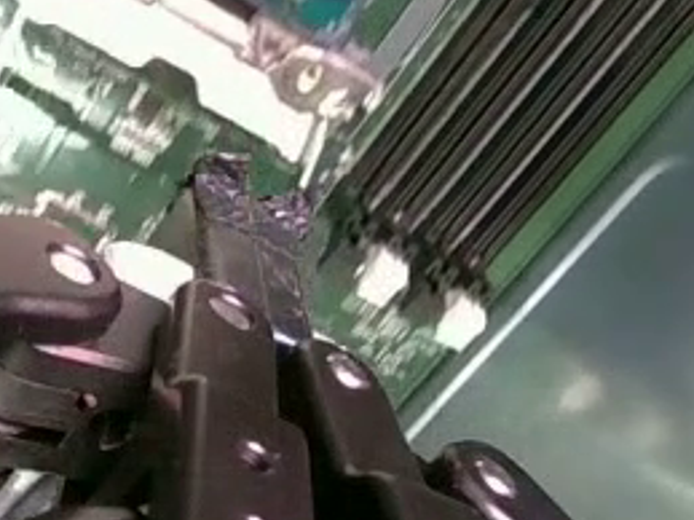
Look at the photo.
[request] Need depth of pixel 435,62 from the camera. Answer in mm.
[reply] 213 mm
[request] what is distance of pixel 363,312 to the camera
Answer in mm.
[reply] 239 mm
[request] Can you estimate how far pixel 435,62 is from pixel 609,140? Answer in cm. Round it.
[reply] 4 cm
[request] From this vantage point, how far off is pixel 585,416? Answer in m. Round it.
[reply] 0.21 m
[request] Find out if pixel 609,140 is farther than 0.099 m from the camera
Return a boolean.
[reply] True
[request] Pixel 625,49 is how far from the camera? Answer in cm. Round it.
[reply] 22 cm
